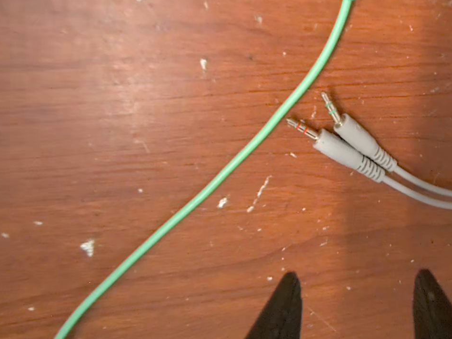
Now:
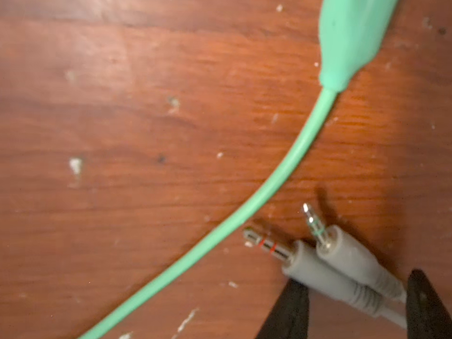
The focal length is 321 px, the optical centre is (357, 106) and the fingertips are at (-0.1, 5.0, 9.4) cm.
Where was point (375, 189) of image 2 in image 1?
[380, 76]
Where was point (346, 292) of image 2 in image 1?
[356, 161]
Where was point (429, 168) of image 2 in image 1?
[413, 59]
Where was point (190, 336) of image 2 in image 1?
[266, 201]
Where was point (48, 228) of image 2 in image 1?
[185, 109]
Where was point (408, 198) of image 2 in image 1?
[402, 83]
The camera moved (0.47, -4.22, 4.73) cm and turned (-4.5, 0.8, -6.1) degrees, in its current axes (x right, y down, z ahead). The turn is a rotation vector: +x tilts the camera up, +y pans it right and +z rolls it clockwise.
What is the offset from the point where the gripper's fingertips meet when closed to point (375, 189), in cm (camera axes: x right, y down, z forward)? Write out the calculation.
In image 1: (380, 76)
Lens distortion: small
Without the rotation = (380, 76) rotated by (4.5, -0.8, 6.1) degrees = (380, 53)
Parallax in y = 53 - 189 = -136 px
Pixels from centre = 53 - 106 = -53 px
Depth = (focal length × move down - pixels from centre × move ahead) / parallax = (321 × (-4.22) - (-53) × 4.73) / (-136) = (-1354.62 - (-250.69)) / (-136) = -1103.93 / (-136) = 8.1 cm
Right of the camera = (x - centre x) × depth / focal length = (375 - 357) × 8.1 / 321 = 0.5 cm
Down from the camera = (y - centre y) × depth / focal length = (189 - 106) × 8.1 / 321 = 2.1 cm
From the fingertips = (right, down, depth) - fingertips = (0.5, 2.1, 8.1) - (-0.1, 5.0, 9.4) = (0.6, -2.9, -1.3) cm
Is that point where the fingertips would close? no
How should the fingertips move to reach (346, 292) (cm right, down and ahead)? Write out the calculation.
In image 1: (356, 161)
Lens distortion: small
Without the rotation = (356, 161) rotated by (4.5, -0.8, 6.1) degrees = (347, 135)
Parallax in y = 135 - 292 = -157 px
Pixels from centre = 135 - 106 = 29 px
Depth = (focal length × move down - pixels from centre × move ahead) / parallax = (321 × (-4.22) - 29 × 4.73) / (-157) = (-1354.62 - 137.17) / (-157) = -1491.79 / (-157) = 9.5 cm
Right of the camera ≈ -0.3 cm
Down from the camera ≈ 5.2 cm
From the fingertips = (right, down, depth) - fingertips = (-0.3, 5.2, 9.5) - (-0.1, 5.0, 9.4) = (-0.2, 0.2, 0.1) cm
Is that point where the fingertips would close? yes
